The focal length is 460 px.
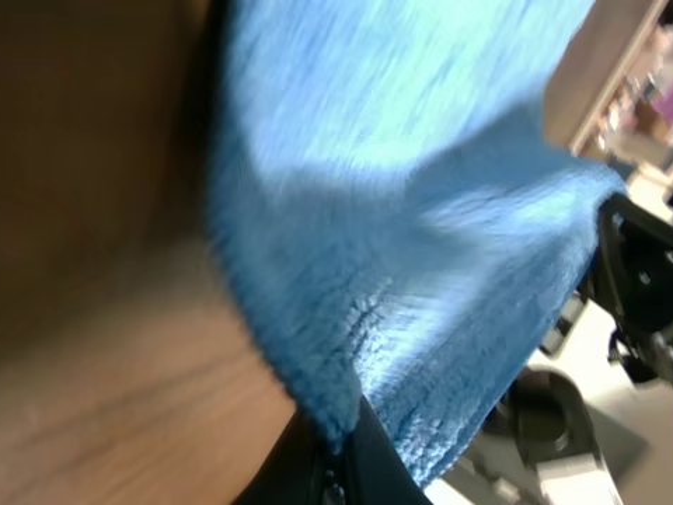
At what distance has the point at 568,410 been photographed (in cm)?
37.3

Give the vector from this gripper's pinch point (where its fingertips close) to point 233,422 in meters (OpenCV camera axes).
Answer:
(-0.034, 0.027, 0.065)

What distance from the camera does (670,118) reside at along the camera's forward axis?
63.59 inches

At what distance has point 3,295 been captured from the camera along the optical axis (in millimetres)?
60

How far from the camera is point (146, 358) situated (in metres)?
0.095

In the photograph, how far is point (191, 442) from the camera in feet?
0.455

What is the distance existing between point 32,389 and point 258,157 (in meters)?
0.057

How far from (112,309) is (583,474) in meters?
0.406

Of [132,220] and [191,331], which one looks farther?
[191,331]

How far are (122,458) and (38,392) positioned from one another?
0.043 meters

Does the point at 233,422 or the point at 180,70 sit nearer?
the point at 180,70

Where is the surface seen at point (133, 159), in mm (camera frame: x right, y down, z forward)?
(-30, -14, 66)

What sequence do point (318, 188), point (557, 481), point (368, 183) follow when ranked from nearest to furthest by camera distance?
point (318, 188)
point (368, 183)
point (557, 481)

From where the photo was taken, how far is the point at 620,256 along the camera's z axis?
29.7 cm

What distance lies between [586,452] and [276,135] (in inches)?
15.42

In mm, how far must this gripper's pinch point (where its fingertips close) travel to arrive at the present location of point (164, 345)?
38

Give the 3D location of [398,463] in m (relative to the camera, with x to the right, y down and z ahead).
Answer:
(0.009, 0.030, 0.064)

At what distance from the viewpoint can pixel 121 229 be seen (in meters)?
0.071

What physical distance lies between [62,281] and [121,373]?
3.1 centimetres

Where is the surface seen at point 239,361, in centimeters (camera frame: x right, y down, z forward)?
(-2.9, 3.3, 13.6)

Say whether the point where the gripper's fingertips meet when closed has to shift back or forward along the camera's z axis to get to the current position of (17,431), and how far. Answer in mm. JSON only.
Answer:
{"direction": "back", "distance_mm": 20}

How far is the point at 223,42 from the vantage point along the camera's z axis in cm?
6.9

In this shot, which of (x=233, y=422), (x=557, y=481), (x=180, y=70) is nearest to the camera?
(x=180, y=70)

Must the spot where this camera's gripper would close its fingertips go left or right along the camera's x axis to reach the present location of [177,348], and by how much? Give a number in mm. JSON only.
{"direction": "left", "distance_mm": 34}

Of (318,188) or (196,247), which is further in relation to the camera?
(318,188)

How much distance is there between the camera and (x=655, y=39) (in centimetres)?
113.4
